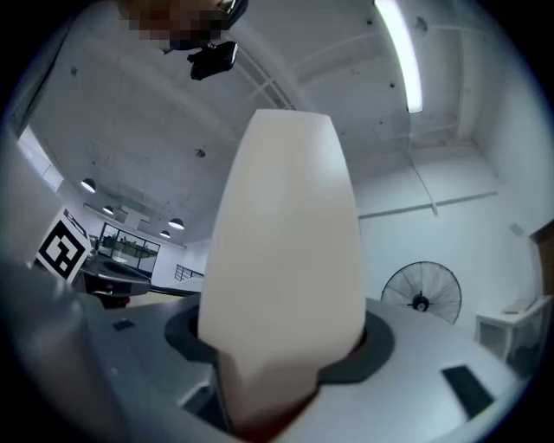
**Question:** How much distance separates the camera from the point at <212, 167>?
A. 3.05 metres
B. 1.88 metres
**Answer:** A. 3.05 metres

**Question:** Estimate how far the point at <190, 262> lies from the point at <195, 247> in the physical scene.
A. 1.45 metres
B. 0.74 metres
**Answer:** B. 0.74 metres

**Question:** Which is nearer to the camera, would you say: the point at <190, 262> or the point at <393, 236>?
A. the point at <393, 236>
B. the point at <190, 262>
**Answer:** A. the point at <393, 236>

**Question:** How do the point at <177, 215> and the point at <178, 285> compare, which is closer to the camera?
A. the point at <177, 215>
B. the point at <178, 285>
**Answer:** B. the point at <178, 285>

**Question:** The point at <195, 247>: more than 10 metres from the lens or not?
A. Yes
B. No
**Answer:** B. No

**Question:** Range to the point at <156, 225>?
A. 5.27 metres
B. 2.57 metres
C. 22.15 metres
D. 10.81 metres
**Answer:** A. 5.27 metres

